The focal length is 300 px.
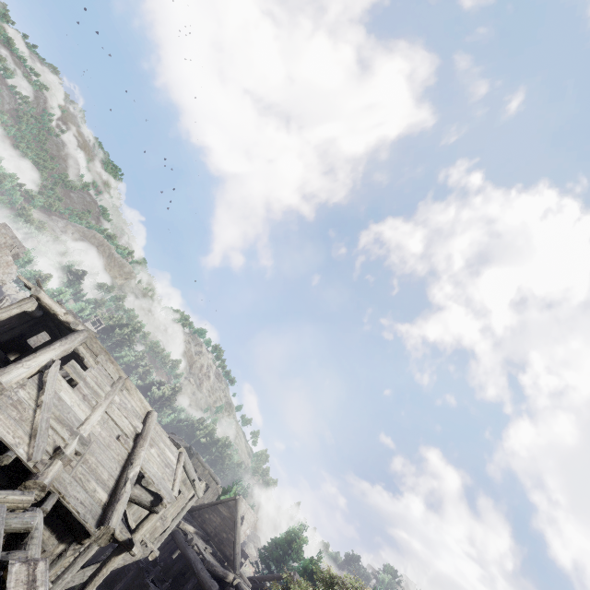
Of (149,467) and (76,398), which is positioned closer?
(76,398)

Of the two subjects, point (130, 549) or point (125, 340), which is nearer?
point (130, 549)

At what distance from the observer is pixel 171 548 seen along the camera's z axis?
20.8 meters

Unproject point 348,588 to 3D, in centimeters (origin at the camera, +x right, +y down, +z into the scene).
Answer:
(246, 1364, 1370)

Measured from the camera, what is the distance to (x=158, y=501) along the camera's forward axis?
11.1 metres

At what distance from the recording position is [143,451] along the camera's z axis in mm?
10852

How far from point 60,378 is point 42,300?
4.16m

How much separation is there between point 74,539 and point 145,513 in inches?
237

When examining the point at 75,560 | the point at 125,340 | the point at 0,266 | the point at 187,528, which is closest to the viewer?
the point at 75,560

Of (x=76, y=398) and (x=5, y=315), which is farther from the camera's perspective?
(x=5, y=315)

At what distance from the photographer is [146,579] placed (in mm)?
16312

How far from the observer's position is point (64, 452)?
25.6ft

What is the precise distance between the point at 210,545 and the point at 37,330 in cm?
1757

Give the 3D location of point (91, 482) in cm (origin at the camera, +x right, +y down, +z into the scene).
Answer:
(-578, 533, 838)

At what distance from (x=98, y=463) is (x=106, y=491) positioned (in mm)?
869

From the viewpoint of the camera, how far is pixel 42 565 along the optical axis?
335 centimetres

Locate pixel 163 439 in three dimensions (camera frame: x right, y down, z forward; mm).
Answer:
(-5928, 6511, 13312)

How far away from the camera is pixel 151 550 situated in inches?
504

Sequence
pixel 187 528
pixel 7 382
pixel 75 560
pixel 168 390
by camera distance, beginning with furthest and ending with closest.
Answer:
pixel 168 390, pixel 187 528, pixel 75 560, pixel 7 382

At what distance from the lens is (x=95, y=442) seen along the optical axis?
370 inches

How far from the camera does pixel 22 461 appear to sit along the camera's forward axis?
694 centimetres

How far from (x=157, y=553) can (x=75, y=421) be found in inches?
336

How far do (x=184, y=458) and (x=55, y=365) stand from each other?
25.2 feet
